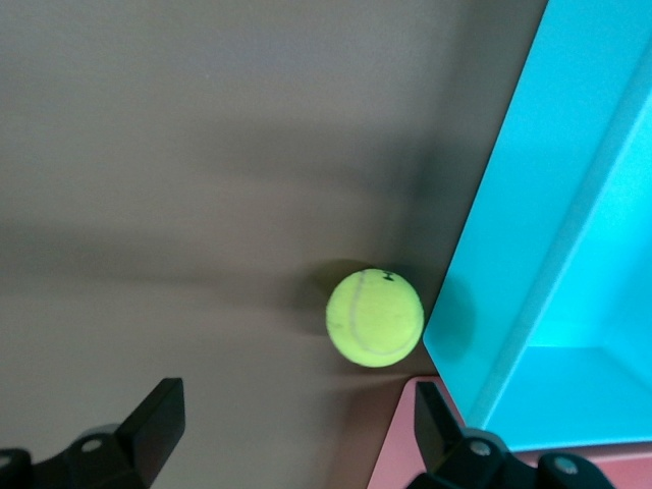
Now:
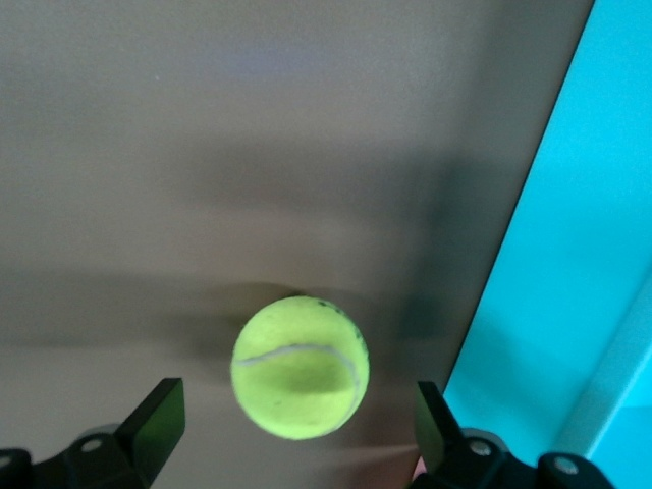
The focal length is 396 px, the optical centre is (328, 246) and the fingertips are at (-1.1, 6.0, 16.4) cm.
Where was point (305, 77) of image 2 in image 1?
[314, 74]
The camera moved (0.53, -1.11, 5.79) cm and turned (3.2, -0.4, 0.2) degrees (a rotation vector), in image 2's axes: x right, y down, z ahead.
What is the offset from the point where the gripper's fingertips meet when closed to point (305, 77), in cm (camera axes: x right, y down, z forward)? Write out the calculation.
Match in image 1: (314, 74)
Lens distortion: small
With the camera's turn undone = (314, 74) rotated by (-3.2, 0.4, -0.2) degrees = (316, 100)
Parallax in y = 100 - 77 = 23 px
Pixels from centre = 100 - 246 = -146 px
Depth = (focal length * move down - pixels from centre * move ahead) / parallax = (396 * (-1.11) - (-146) * 5.79) / 23 = (-439.56 - (-845.34)) / 23 = 405.78 / 23 = 17.6 cm
Right of the camera = (x - centre x) * depth / focal length = (305 - 328) * 17.6 / 396 = -1.0 cm
Down from the camera = (y - centre y) * depth / focal length = (77 - 246) * 17.6 / 396 = -7.5 cm
From the fingertips = (right, down, depth) - fingertips = (-1.0, -7.5, 17.6) - (-1.1, 6.0, 16.4) = (0.1, -13.5, 1.2) cm
If I closed now, would that point be between the fingertips? no
